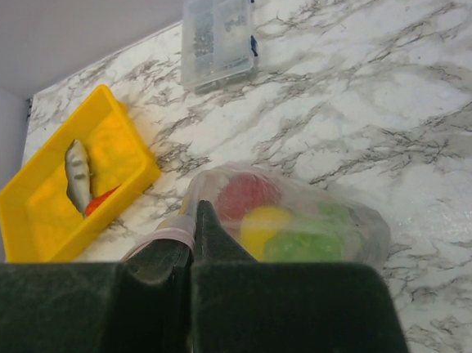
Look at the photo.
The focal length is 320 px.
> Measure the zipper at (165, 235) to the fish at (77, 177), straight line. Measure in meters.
0.592 meters
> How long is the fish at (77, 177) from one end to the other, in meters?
0.157 meters
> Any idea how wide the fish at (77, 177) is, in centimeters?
4.5 centimeters
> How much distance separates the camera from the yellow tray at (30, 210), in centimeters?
73.8 centimeters
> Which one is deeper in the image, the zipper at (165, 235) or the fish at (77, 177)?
the fish
